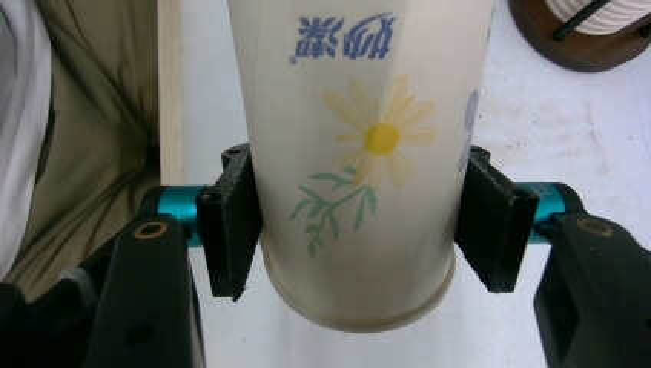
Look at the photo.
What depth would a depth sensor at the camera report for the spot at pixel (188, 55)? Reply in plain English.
It's roughly 195 millimetres from the lens.
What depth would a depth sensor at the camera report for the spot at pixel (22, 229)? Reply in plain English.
It's roughly 230 millimetres from the lens.
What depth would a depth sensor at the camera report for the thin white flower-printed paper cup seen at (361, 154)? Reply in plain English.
It's roughly 72 millimetres from the lens.
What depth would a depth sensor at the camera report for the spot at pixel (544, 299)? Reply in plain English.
It's roughly 72 millimetres from the lens.
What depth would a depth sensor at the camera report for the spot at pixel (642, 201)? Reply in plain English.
It's roughly 218 millimetres from the lens.
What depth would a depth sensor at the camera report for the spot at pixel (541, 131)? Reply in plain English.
It's roughly 216 millimetres from the lens.
